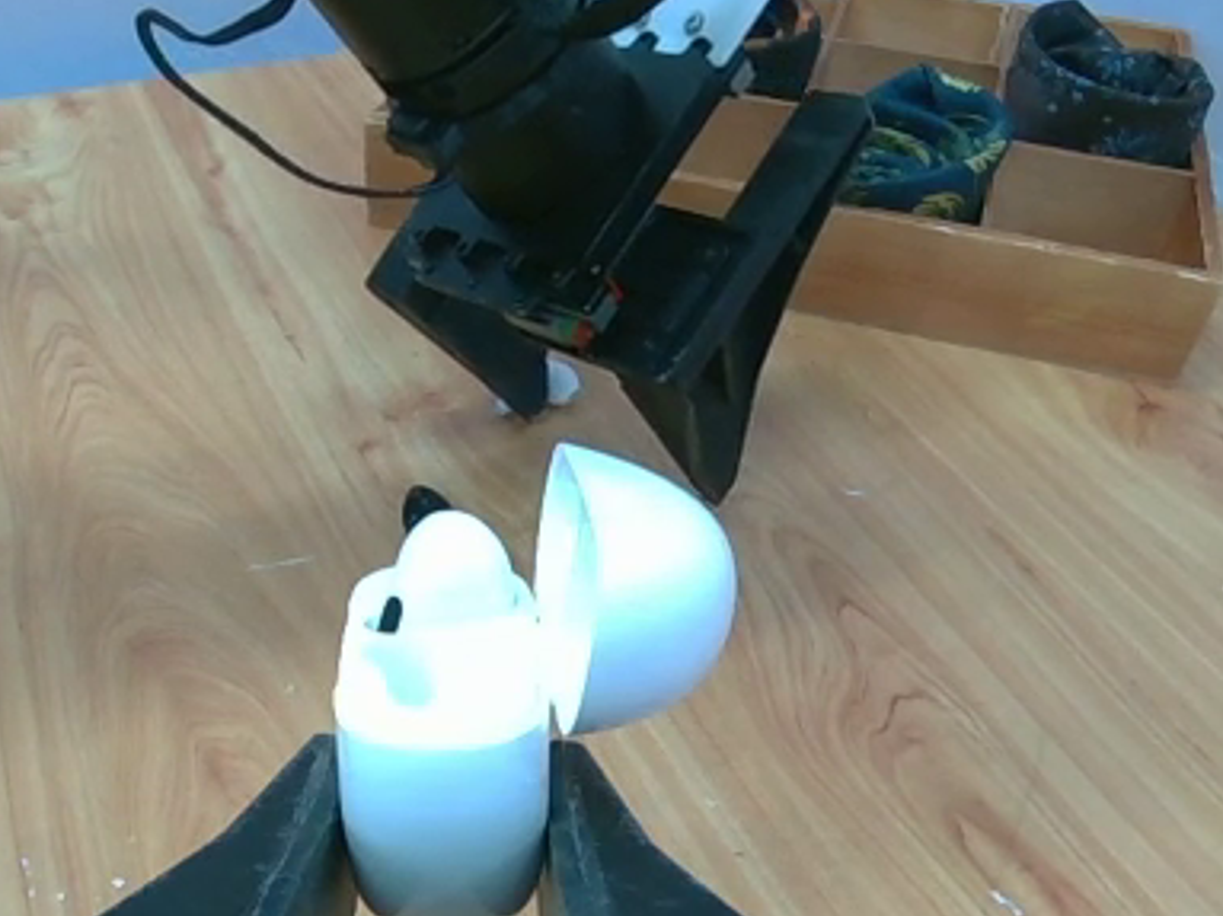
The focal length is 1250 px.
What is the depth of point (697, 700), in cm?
36.9
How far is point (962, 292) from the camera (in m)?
0.491
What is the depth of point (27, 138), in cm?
60.5
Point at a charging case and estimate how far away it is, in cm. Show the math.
Location: (455, 697)
Opposite edges: (352, 856), (653, 476)
Apparent span = √((653 − 352)² + (856 − 476)²) = 485 px
Real span ≈ 4.7 cm
Distance = focal length × real span / apparent span = 1250 × 4.7 / 485 = 12.1 cm
